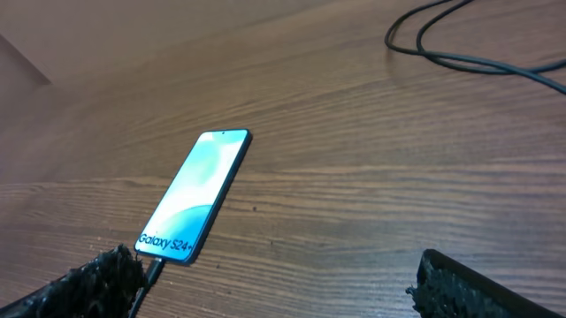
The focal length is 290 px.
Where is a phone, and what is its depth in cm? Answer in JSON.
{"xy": [172, 238], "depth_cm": 26.5}
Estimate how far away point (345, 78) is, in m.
0.344
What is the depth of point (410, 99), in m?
0.284
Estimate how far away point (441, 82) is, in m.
0.283
